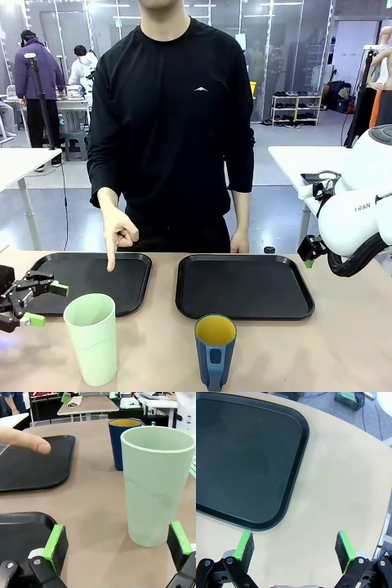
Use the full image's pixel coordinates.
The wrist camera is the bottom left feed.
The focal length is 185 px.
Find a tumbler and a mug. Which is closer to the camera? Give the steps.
Tumbler: at (156, 490), depth ≈ 19.8 cm
Mug: at (116, 448), depth ≈ 42.9 cm
Comparison: 19.8 < 42.9
Closer to the camera: tumbler
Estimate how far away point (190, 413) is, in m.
0.727
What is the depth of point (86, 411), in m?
1.697
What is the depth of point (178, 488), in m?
0.205
